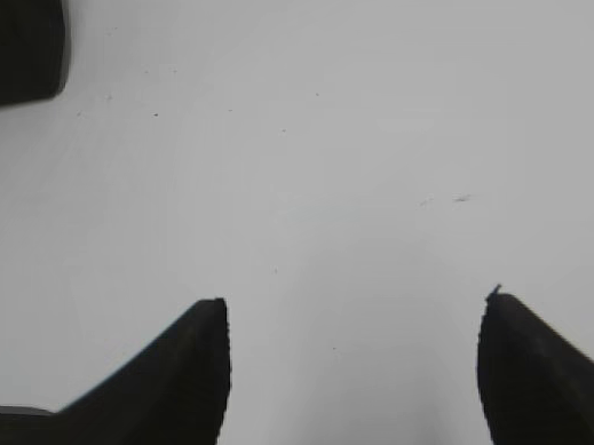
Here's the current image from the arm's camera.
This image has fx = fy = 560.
How far should I advance the hand so its fingertips are level with the black bag @ column 26, row 36?
Answer: 305 mm.
Say whether the arm needs to shift left or right to align with the black bag @ column 26, row 36.
Answer: Left.
vertical offset, wrist-cam image, gripper line to the black bag @ column 26, row 36
Answer: 32 mm up.
